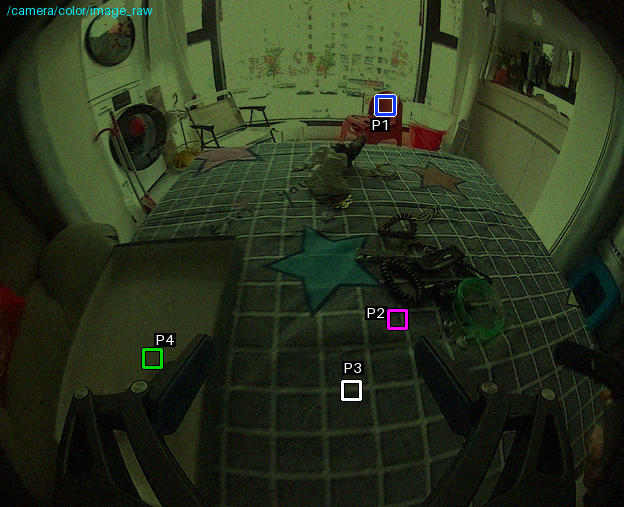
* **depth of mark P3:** 19.0 cm
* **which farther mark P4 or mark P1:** mark P1
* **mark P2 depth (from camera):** 23.5 cm
